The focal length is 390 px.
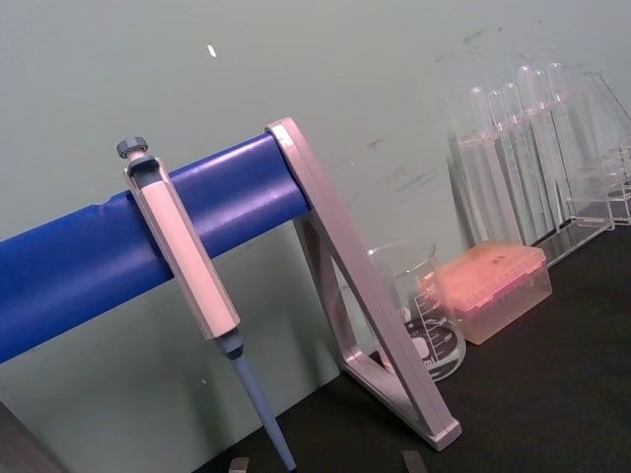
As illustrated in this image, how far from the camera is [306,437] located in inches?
16.13

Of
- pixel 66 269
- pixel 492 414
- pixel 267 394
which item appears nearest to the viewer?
pixel 66 269

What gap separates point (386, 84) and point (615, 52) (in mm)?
483

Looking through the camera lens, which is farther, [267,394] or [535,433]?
[267,394]

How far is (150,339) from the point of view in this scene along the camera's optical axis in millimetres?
412

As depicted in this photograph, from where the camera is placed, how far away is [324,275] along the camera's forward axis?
0.406 metres

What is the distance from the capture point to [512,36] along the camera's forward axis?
0.580 metres

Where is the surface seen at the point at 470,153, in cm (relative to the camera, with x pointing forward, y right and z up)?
(54.2, 21.5, 10.8)

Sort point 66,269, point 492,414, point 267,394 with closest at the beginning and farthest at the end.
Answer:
point 66,269 < point 492,414 < point 267,394

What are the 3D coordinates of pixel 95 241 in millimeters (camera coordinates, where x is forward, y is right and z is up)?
(247, -142, -7)

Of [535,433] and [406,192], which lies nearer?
[535,433]

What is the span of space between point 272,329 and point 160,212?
264mm

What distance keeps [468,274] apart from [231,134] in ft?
1.067

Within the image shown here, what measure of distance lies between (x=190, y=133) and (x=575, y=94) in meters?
0.571

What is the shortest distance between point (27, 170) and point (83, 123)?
0.222 ft

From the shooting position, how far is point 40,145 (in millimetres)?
365

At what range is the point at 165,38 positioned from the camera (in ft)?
1.300

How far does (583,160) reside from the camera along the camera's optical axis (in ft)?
1.983

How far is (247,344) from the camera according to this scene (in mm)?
456

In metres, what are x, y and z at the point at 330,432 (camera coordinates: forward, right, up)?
(0.403, 0.014, -0.210)

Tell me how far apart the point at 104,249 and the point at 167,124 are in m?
0.202

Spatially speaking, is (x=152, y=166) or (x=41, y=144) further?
(x=41, y=144)

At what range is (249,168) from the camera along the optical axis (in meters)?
0.286
